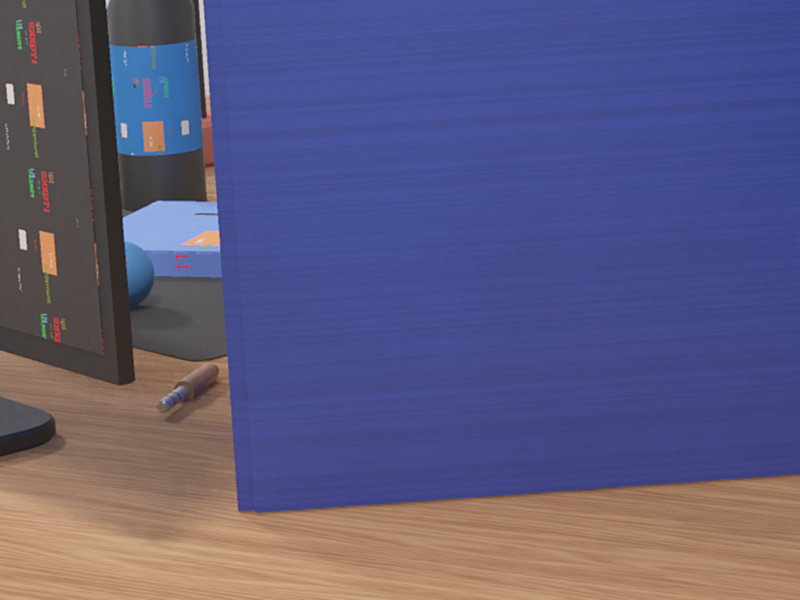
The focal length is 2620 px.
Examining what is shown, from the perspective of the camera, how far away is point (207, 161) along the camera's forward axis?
1.970 meters

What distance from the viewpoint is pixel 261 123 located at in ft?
3.587

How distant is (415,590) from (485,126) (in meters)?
0.203

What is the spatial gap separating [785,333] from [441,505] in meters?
0.166

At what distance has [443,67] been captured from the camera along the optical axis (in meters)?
1.094

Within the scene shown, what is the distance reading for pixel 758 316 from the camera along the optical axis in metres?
1.128

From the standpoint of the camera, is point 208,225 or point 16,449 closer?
point 16,449

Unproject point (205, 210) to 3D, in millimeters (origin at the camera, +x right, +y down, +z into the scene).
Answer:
(-128, -59, 1721)

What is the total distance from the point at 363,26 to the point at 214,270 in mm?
524

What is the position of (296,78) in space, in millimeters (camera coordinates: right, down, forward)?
(-43, -92, 1090)

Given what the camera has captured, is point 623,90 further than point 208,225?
No

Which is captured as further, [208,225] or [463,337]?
[208,225]

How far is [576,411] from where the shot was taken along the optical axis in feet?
3.711

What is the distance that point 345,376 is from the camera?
112.0 cm

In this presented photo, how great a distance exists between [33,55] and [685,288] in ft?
0.961

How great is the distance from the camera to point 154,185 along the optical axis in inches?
70.91

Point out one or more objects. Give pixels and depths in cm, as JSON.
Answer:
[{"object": "plug", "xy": [190, 386], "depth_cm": 131.7}]

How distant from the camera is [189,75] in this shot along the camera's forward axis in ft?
5.897
